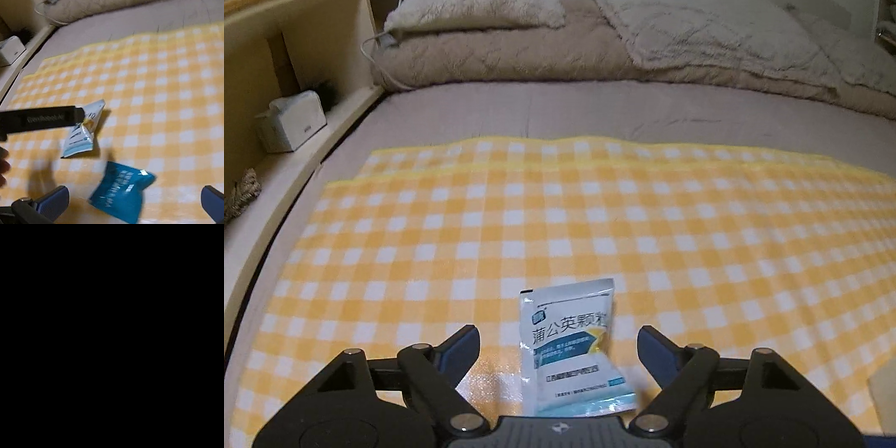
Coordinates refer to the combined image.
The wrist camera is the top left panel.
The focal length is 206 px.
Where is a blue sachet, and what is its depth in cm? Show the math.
Location: (121, 191)
Edge pixels: (111, 216), (131, 167)
Span in the image = √((131 − 111)² + (216 − 167)²) = 53 px
Real span ≈ 6.4 cm
Distance = focal length × real span / span in the image = 206 × 6.4 / 53 = 24.9 cm
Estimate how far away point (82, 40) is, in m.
0.552
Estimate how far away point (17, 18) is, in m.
0.700
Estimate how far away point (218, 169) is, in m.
0.220
